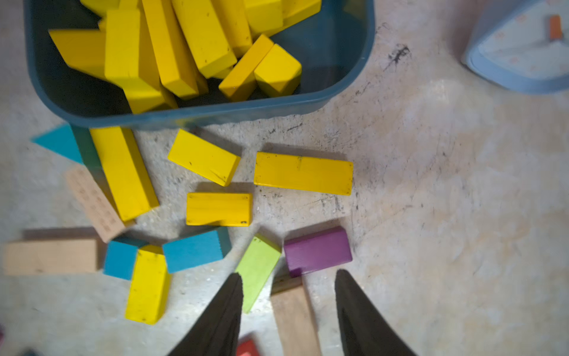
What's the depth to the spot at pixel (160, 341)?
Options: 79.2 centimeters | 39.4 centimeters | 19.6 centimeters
19.6 centimeters
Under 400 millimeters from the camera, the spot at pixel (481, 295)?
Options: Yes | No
Yes
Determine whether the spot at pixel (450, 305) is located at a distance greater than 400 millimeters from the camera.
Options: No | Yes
No
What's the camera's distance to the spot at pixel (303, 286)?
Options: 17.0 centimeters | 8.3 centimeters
17.0 centimeters
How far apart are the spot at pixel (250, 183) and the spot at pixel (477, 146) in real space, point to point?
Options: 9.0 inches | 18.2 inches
9.0 inches
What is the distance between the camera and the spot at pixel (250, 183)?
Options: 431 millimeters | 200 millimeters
200 millimeters
